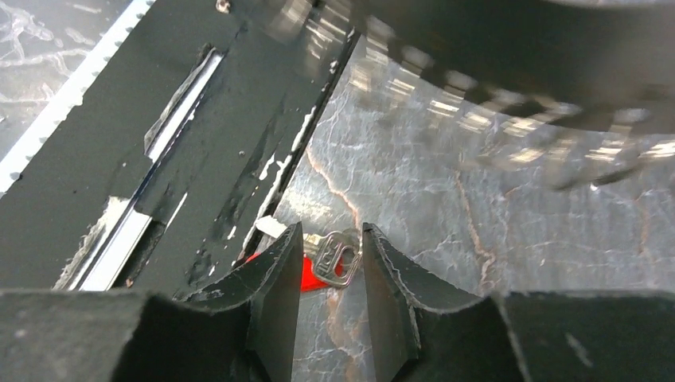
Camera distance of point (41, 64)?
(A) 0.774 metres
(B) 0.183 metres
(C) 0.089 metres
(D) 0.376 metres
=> (B)
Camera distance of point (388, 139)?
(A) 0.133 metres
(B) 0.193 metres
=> (B)
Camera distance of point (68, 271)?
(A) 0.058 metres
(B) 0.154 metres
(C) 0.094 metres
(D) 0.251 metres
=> (B)
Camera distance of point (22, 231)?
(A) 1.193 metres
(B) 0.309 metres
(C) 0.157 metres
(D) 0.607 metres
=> (C)
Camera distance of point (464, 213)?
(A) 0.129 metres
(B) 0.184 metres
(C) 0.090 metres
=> (B)
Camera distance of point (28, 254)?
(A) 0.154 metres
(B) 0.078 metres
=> (A)
